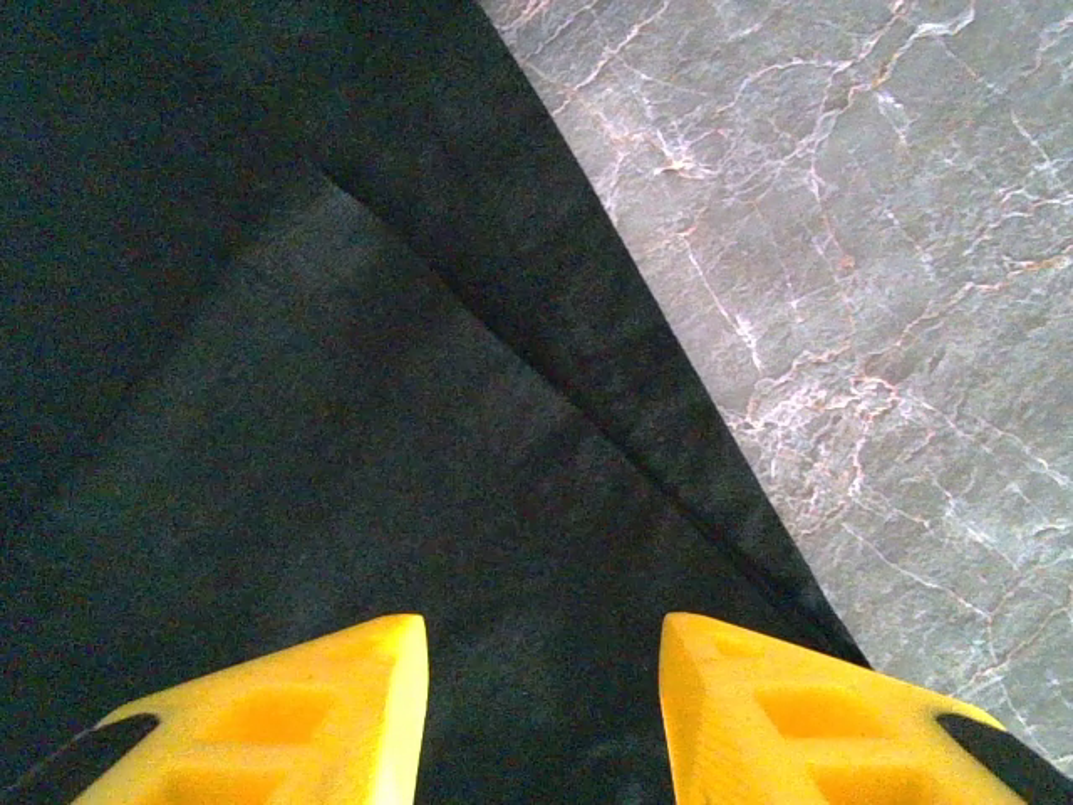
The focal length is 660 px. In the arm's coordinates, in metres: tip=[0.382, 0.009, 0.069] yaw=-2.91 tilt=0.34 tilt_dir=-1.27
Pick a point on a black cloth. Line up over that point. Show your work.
Black cloth: at (347, 368)
Spot straight below the gripper: (551, 527)
Gap right in the picture: about -0.044 m
Gap up in the picture: about 0.036 m
Picture right, in the arm's axes = (cos(yaw), sin(yaw)) = (cos(-2.91), sin(-2.91)) = (-0.973, -0.230)
Picture up, in the arm's axes = (-sin(yaw), cos(yaw)) = (0.230, -0.973)
Move = gap right * picture right + gap up * picture up = -0.044 * (-0.973, -0.230) + 0.036 * (0.230, -0.973) = (0.051, -0.025) m
Goal = tip + move = (0.382, 0.009) + (0.051, -0.025) = (0.433, -0.016) m
Distance to move = sqrt(0.051^2 + (-0.025)^2) = 0.057 m
Lined up before the move (within 0.02 m)? 0.057 >= 0.02, so no
